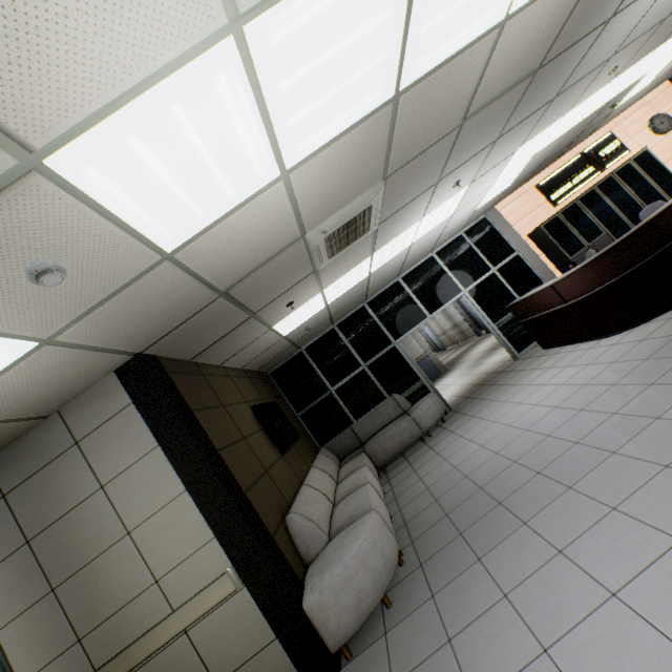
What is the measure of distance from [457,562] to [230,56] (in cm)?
393

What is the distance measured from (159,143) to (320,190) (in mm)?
1465

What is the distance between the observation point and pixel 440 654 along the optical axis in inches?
90.6

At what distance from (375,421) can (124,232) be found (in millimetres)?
6647

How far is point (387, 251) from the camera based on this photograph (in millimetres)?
5797

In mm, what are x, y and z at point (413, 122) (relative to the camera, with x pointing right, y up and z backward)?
(657, 1818, -2859)

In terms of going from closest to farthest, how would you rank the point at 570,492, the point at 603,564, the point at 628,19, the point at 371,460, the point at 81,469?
the point at 603,564
the point at 570,492
the point at 81,469
the point at 628,19
the point at 371,460

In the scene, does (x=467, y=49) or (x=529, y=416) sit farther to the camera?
(x=529, y=416)

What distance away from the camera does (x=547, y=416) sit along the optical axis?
4.37 m

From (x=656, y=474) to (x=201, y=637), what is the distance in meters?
3.86

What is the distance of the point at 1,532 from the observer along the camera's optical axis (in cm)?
310

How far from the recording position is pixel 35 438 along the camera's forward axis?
3.21m

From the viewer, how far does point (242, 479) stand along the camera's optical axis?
3.50 m

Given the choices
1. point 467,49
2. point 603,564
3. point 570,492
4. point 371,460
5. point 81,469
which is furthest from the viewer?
point 371,460

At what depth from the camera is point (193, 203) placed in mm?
2072

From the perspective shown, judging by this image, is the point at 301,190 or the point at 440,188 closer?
the point at 301,190

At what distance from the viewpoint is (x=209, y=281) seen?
2.97 meters

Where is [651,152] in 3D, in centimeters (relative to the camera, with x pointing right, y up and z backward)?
(749, 435, -798)

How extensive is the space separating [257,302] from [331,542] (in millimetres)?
2798

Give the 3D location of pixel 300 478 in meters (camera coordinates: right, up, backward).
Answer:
(-0.55, -2.22, -5.24)

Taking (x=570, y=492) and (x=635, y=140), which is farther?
(x=635, y=140)

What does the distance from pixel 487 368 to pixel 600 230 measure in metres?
4.11

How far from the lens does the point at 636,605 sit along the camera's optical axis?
1785 millimetres
